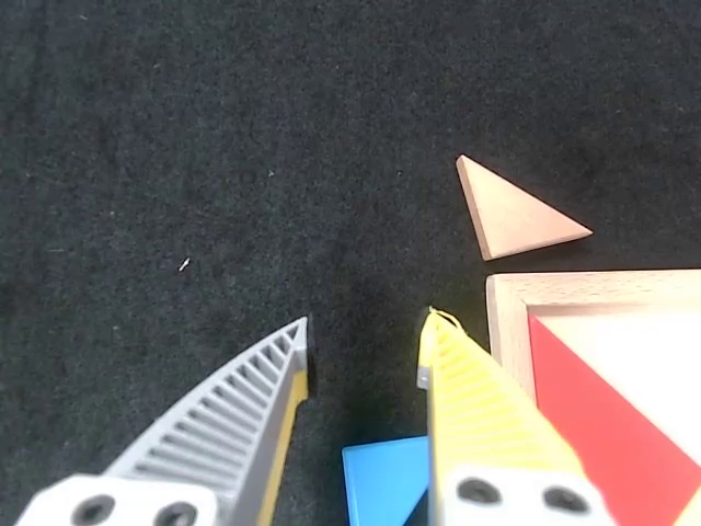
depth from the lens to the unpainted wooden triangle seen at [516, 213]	156mm
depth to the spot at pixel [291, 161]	164mm
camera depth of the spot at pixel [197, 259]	156mm
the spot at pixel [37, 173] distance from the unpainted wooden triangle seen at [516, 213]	152mm
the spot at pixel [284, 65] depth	171mm
